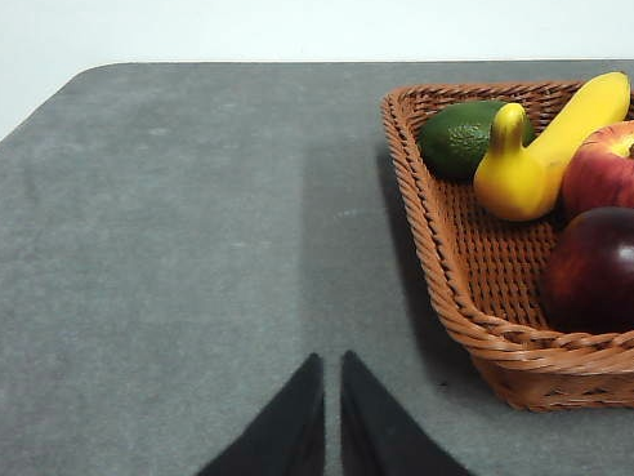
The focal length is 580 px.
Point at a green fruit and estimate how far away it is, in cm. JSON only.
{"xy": [464, 136], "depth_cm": 39.8}
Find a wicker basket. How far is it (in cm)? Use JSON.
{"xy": [580, 364], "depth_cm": 21.1}
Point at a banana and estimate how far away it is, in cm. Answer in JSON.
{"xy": [541, 151], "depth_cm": 35.8}
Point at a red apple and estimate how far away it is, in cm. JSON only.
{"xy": [630, 169], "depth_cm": 30.8}
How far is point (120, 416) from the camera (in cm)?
26.3
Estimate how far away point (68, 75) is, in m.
0.711
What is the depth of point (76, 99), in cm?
60.9
